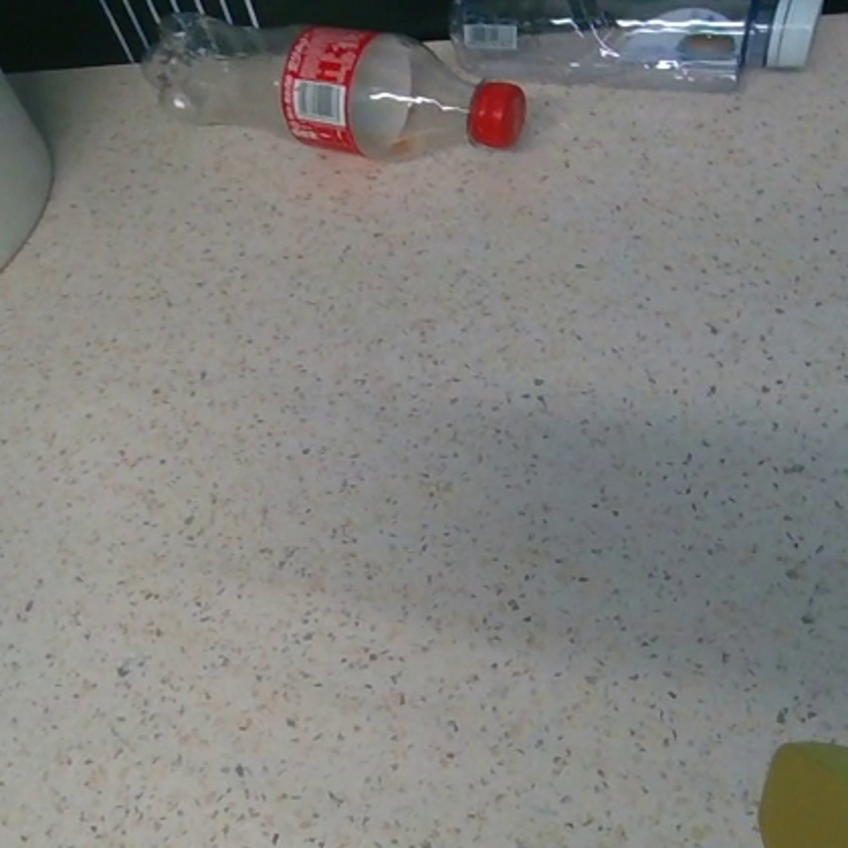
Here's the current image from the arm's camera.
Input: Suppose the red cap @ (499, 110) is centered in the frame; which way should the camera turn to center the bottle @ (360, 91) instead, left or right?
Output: left
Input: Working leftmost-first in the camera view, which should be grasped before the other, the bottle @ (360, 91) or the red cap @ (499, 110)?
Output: the bottle
